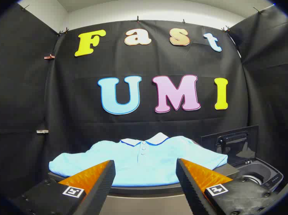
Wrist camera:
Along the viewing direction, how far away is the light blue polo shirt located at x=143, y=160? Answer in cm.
26.7 cm

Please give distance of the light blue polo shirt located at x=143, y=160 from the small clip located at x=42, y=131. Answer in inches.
34.0 in

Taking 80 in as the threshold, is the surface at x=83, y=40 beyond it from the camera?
no

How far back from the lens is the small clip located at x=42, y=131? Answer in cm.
69.6 cm

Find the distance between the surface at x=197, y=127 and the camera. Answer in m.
0.921 m

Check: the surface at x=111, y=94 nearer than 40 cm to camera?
no

